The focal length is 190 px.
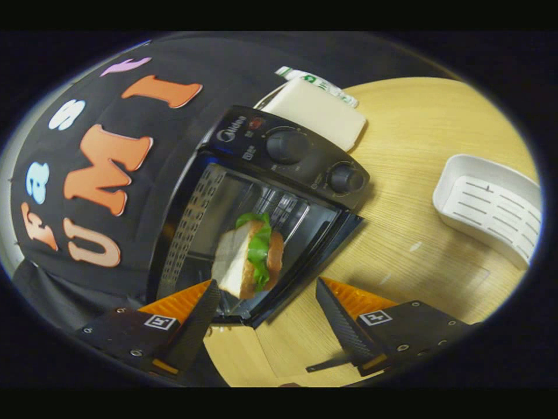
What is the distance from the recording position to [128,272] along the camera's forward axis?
2.161 feet

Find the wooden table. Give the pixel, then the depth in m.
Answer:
[412,244], 0.146 m

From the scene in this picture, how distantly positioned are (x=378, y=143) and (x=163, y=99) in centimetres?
68.7

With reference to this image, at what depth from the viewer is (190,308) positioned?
0.092 meters

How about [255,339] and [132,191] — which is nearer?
[255,339]

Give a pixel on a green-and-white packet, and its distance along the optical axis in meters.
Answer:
(316,78), 0.224 meters

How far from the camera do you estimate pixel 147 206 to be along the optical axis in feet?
1.989

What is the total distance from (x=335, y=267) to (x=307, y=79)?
1.011ft

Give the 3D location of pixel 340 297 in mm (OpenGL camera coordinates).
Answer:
(42, -66, -110)

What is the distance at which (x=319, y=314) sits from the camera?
0.644 ft

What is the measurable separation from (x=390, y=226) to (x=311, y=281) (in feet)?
0.426

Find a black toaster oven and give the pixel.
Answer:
(296, 154)

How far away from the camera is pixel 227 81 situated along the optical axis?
1.745 ft

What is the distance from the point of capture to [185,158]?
60.2 centimetres

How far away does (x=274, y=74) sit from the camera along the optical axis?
1.888ft

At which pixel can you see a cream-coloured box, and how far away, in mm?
(319, 110), 221 mm

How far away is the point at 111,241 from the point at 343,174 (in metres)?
0.906

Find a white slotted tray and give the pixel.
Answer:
[487, 209]

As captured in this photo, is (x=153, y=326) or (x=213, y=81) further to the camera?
(x=213, y=81)

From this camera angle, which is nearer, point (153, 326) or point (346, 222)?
point (153, 326)

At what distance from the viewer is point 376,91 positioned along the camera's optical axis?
24.5 centimetres

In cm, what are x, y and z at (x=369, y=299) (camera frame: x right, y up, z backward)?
(6.1, -6.6, -10.1)
